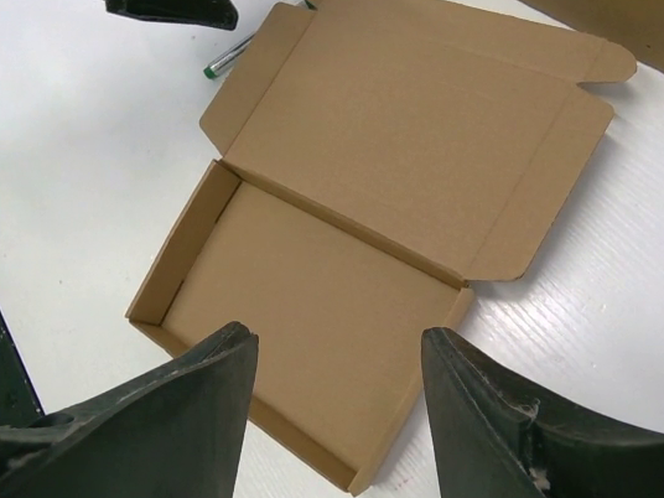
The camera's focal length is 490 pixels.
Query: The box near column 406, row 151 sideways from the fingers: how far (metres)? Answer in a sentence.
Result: Laterally, the box near column 406, row 151 lies away from the gripper tips by 0.039 m to the right.
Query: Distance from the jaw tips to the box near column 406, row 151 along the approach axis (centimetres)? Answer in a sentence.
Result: In the pointing direction, the distance still to close between the jaws and the box near column 406, row 151 is 16.5 cm.
